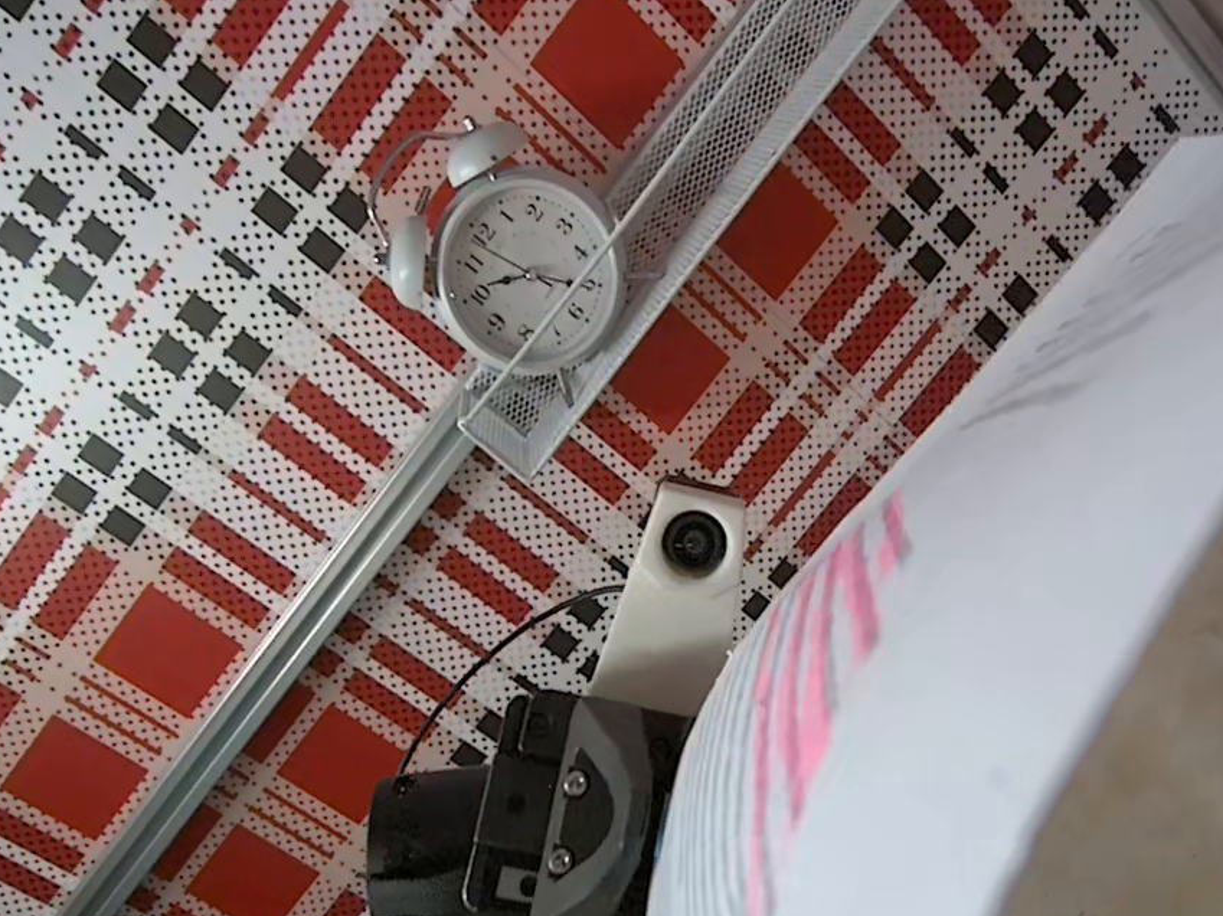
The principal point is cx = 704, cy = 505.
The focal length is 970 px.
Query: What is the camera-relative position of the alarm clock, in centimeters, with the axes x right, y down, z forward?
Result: (-11.9, -13.0, 55.9)
